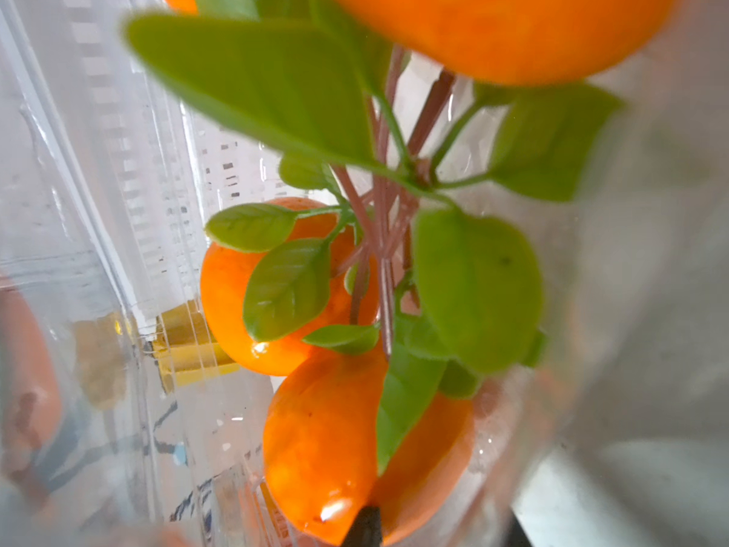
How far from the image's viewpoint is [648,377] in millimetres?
72

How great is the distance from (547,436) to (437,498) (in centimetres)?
3.3

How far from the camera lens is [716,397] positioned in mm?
60

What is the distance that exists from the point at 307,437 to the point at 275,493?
0.02 meters

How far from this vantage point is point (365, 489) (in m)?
0.09

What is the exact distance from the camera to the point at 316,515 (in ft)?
0.32

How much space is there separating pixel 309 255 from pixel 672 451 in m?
0.09

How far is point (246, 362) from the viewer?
0.13 metres

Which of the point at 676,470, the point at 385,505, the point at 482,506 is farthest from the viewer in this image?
the point at 482,506

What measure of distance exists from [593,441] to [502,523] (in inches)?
1.09

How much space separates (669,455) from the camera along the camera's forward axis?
2.71 inches

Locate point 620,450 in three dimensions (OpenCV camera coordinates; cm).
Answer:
(5.6, 3.6, 7.9)

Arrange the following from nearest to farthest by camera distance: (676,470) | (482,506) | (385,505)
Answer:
(676,470) < (385,505) < (482,506)

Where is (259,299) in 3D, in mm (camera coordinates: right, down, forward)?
(-26, 7, 110)

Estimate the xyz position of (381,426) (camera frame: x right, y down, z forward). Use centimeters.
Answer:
(0.4, 3.1, 8.8)

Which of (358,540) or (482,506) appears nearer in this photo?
(358,540)

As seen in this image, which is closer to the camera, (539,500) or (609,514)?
(609,514)

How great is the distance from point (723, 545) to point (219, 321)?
132 millimetres

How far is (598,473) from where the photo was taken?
8.6 centimetres

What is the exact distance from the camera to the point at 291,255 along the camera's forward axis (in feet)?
0.37

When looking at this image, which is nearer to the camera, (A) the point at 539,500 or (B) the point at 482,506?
(A) the point at 539,500

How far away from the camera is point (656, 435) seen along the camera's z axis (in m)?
0.07

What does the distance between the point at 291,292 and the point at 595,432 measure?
81 millimetres
